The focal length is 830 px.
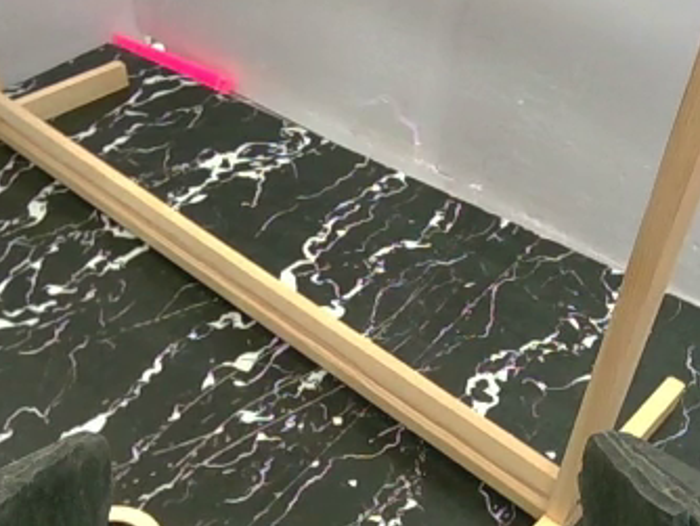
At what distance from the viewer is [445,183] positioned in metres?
0.722

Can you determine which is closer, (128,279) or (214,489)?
(214,489)

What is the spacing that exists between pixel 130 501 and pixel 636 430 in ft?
1.000

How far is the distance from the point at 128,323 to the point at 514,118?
1.096ft

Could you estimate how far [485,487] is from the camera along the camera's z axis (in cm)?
48.3

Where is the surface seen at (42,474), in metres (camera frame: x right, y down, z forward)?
(-0.044, 0.030, 0.117)

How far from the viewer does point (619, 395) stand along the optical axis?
37.7cm

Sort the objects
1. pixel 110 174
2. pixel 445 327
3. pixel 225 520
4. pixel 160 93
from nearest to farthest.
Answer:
pixel 225 520 → pixel 445 327 → pixel 110 174 → pixel 160 93

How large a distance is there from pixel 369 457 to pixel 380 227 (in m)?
0.231

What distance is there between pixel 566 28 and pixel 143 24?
493mm

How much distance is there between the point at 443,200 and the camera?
70.8cm

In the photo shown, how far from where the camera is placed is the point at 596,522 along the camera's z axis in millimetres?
136

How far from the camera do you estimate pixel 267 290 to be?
56.0 cm

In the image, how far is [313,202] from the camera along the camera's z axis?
27.57 inches

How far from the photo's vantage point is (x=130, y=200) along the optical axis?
0.636m

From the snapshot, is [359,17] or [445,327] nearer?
[445,327]

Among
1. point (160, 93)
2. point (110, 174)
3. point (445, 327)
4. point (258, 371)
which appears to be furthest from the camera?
point (160, 93)

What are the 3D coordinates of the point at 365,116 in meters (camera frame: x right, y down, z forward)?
(0.015, -0.131, 0.764)

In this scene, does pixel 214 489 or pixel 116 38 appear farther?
pixel 116 38

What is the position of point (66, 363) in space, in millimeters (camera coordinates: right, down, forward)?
(-189, 68, 553)

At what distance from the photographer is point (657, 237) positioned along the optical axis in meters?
0.314

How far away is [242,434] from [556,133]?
33.4cm

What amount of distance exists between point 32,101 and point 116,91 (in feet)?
0.281
